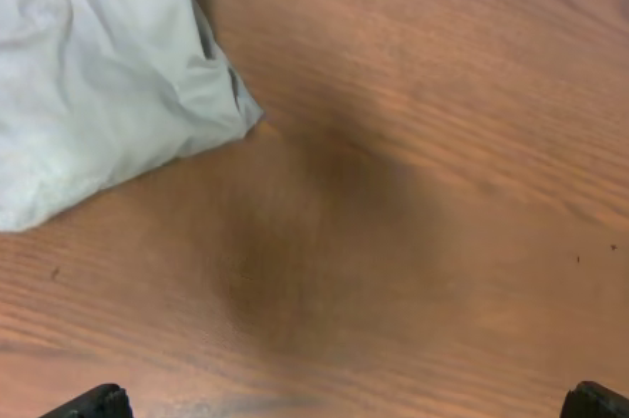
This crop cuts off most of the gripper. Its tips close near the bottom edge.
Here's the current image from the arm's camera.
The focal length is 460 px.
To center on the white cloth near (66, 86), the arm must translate left.
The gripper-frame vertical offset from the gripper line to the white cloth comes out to 3.7cm up.
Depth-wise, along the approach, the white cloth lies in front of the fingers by 21.1cm.
